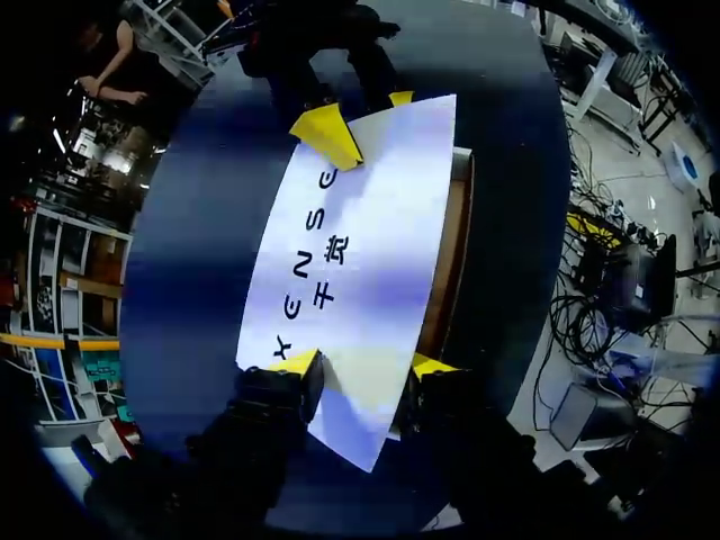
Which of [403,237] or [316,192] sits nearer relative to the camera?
[403,237]

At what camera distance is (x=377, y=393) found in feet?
0.30

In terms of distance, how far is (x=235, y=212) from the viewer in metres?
0.23

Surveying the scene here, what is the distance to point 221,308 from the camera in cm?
22.2

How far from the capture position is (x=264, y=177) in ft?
0.75

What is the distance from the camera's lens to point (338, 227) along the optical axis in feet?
0.39

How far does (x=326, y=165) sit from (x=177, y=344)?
1.012 ft

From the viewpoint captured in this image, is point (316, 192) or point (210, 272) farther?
point (210, 272)

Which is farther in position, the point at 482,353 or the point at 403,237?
the point at 482,353

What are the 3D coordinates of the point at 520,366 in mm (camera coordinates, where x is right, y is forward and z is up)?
(123, 142, -79)

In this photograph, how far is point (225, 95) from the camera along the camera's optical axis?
0.31 metres

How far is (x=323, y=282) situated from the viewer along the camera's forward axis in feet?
0.39

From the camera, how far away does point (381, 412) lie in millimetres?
87

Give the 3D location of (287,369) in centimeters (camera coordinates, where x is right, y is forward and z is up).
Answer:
(-3.0, 8.6, -4.2)

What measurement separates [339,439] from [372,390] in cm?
3.8

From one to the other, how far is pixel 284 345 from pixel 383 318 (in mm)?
65

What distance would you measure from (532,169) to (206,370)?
1.324 feet
